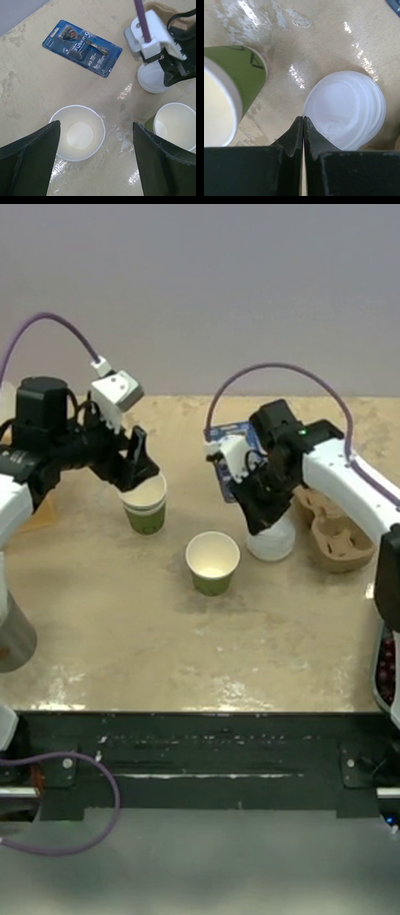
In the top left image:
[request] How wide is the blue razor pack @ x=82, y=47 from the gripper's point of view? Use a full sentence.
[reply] The blue razor pack @ x=82, y=47 is approximately 89 mm in width.
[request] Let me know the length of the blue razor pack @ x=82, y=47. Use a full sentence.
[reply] At its longest, the blue razor pack @ x=82, y=47 measures roughly 199 mm.
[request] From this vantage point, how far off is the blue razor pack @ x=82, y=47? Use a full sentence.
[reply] The depth of the blue razor pack @ x=82, y=47 is 405 mm.
